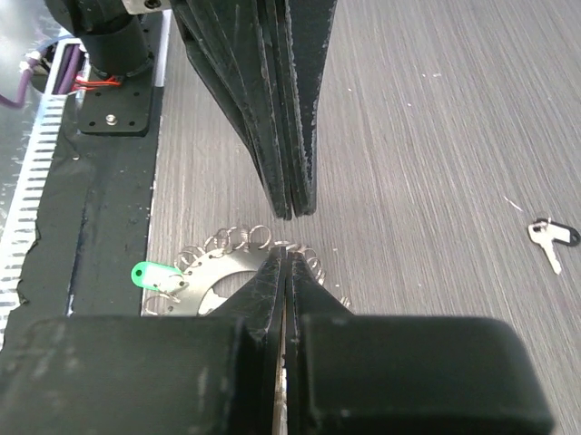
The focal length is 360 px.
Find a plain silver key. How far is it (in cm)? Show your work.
Pixel: (539, 235)
Endpoints: (534, 223), (559, 273)
Size in the image = sqrt((559 - 534)**2 + (273 - 223)**2) = 56 px
True size ~ 5.3 cm
Depth = focal length * true size / size in the image = 360 * 5.3 / 56 = 34.1 cm
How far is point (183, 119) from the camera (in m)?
0.388
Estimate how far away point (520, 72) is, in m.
0.458
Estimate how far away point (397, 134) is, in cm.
40.0
